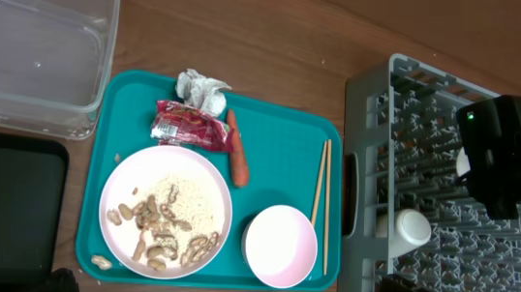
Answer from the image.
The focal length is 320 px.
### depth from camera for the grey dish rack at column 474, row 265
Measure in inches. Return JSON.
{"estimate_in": 25.3}

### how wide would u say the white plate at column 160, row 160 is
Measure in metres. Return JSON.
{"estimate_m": 0.185}

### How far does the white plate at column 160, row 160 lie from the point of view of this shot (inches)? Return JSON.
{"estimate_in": 17.9}

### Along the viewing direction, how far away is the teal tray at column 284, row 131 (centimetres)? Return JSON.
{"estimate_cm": 55.6}

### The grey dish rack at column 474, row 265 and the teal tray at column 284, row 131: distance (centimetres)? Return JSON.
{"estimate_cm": 49.4}

